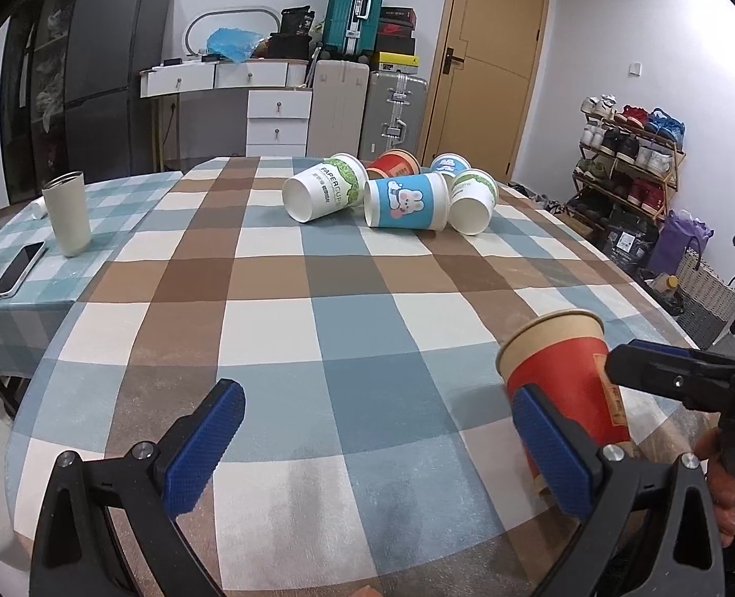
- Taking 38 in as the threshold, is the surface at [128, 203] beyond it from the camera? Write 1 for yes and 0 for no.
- 0
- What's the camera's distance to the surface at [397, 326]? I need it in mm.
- 234 mm
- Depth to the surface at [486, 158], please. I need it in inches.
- 95.8 in
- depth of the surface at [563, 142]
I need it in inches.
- 77.2 in
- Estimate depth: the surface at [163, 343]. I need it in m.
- 0.183 m
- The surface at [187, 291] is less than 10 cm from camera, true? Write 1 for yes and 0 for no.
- 0
